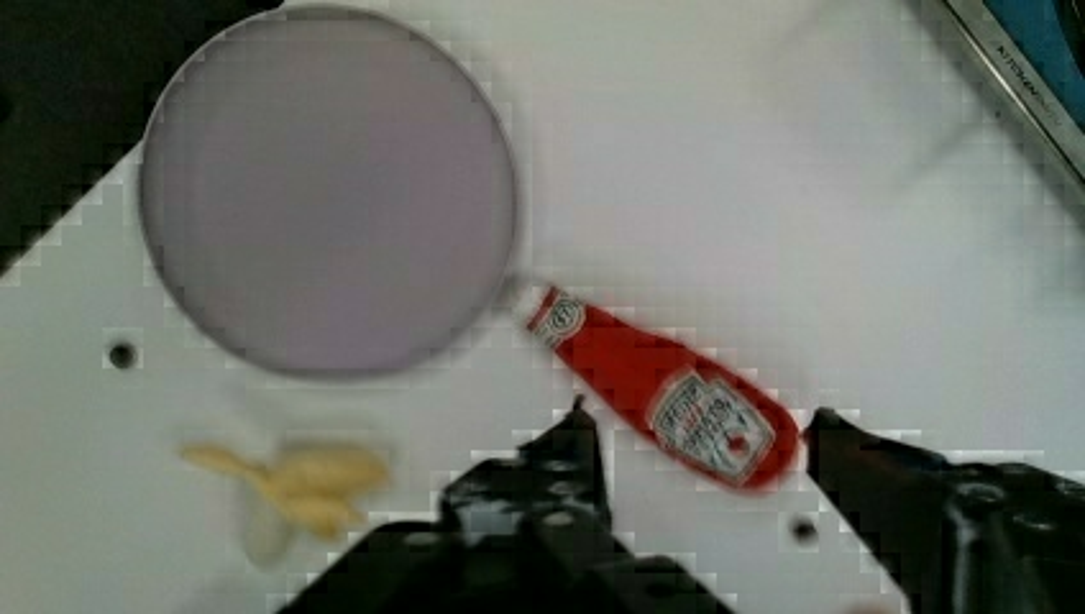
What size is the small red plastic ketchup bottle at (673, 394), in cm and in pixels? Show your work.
Actual span ≈ 20.3 cm
Opposite edges: (520, 292), (784, 468)
Span in the image = sqrt((784 - 520)^2 + (468 - 292)^2) = 317 px
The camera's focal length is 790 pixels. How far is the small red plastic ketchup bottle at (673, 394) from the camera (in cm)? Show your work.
Depth = focal length * actual span / span in the image = 790 * 20.3 / 317 = 50.6 cm
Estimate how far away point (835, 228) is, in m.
0.54
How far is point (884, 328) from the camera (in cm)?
53.2
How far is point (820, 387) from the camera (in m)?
0.53
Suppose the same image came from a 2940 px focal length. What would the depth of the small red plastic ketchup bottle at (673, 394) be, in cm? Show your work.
Depth = focal length * actual span / span in the image = 2940 * 20.3 / 317 = 188.3 cm
